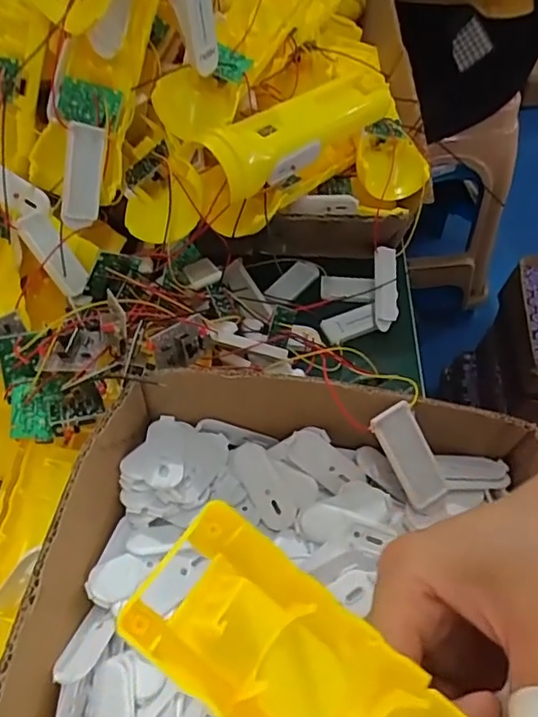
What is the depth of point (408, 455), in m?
0.279
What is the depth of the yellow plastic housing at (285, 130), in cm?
38.3
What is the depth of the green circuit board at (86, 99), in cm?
33.3
